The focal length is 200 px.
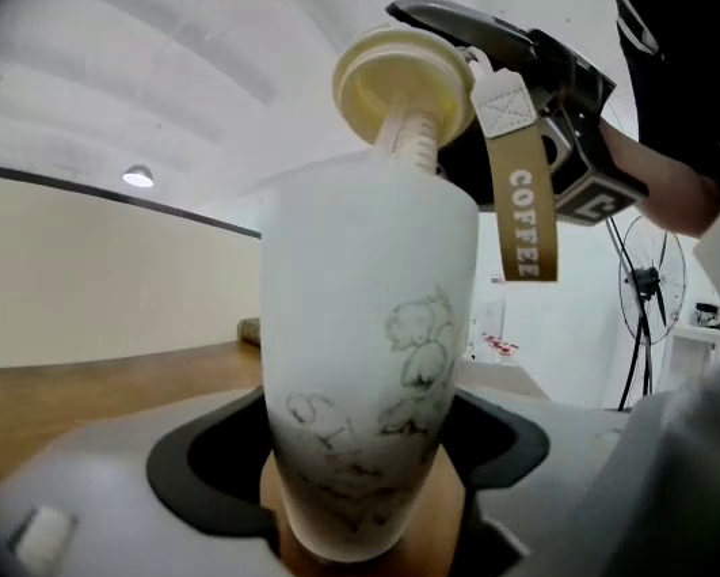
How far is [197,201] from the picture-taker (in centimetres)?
314.6

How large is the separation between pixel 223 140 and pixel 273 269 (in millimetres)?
4572

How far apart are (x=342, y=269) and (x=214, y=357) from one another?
0.391 metres

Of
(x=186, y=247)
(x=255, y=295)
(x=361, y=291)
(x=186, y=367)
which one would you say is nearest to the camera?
(x=361, y=291)

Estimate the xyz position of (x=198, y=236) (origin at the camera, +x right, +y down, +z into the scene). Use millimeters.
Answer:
(-329, -105, 351)

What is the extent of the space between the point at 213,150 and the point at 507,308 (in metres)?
5.371

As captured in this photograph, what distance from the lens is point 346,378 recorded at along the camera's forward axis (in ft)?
0.253

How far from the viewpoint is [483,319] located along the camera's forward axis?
2.198 meters

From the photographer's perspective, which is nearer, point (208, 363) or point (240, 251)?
point (208, 363)

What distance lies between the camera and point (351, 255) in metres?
0.075

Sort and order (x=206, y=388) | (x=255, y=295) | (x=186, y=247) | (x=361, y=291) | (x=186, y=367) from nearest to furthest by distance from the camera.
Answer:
(x=361, y=291) < (x=206, y=388) < (x=186, y=367) < (x=186, y=247) < (x=255, y=295)

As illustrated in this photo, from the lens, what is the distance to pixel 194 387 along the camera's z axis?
0.218 meters

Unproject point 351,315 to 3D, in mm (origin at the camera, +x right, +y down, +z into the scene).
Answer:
(-3, 10, 76)

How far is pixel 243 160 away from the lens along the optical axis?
2.517m

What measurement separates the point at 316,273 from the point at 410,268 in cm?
3.6

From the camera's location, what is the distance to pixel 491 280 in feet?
7.274

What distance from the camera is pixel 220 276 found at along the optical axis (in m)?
0.404

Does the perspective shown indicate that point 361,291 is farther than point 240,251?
No

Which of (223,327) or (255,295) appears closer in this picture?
(223,327)

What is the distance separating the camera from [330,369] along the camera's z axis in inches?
3.04

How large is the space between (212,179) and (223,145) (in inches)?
25.71

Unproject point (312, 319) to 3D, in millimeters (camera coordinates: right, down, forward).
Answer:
(-18, 12, 78)

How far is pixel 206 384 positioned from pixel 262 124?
3572 mm
